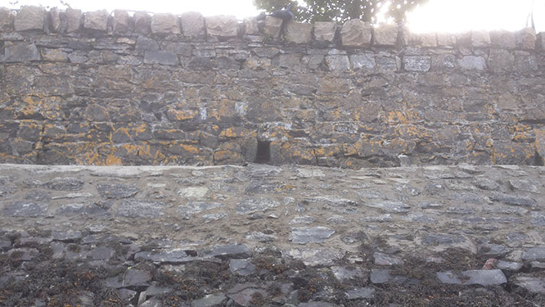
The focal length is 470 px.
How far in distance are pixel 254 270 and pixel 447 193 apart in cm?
199

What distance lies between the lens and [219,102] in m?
4.50

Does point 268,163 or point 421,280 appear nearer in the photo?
point 421,280

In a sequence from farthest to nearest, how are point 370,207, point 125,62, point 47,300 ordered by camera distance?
point 125,62 > point 370,207 > point 47,300

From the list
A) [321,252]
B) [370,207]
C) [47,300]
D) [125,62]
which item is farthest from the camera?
[125,62]

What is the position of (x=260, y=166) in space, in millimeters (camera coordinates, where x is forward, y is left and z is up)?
(4266, 107, -114)

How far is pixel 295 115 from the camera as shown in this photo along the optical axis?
15.0ft

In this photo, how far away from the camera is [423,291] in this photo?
2.65 meters

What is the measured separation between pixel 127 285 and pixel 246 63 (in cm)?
260

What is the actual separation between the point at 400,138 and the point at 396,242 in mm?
1717

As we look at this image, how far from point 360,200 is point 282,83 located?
4.91ft

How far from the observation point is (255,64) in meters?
4.59

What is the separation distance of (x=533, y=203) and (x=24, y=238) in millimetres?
3828

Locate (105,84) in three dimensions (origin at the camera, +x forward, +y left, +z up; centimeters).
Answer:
(438, 155, 64)

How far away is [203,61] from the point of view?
14.9ft

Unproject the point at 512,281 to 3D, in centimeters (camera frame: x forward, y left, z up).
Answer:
(280, -142, -76)

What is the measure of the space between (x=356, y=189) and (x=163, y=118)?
1.89 metres

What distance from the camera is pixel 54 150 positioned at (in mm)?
4250

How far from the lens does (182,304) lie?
8.14 ft

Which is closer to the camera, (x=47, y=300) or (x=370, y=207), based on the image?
(x=47, y=300)

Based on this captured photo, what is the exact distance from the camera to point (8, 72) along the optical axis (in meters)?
4.27

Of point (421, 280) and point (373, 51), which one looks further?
point (373, 51)

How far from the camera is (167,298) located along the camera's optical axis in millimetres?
2508
